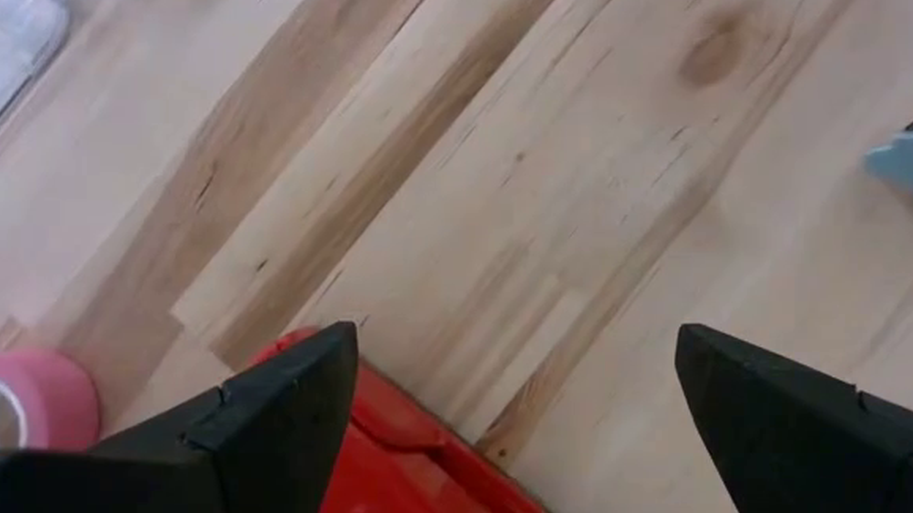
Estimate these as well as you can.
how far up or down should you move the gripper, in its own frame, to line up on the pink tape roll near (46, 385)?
5.7 cm down
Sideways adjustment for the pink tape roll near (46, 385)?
17.5 cm left
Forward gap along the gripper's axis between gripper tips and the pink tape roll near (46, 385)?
7.1 cm
